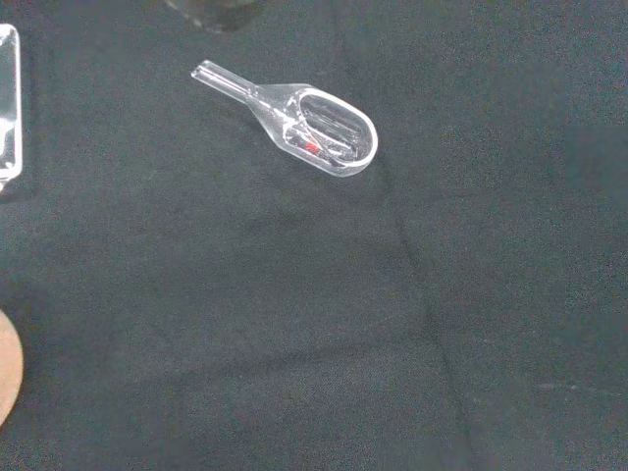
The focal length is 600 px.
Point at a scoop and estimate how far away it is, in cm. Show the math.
Position in the image: (310, 123)
Opposite edges: (197, 67), (373, 155)
Apparent size = sqrt((373 - 197)**2 + (155 - 67)**2) = 197 px
True size ~ 10.7 cm
Distance = focal length * true size / apparent size = 600 * 10.7 / 197 = 32.6 cm
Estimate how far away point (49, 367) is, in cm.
25.8
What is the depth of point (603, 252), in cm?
31.3
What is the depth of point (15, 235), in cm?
28.2
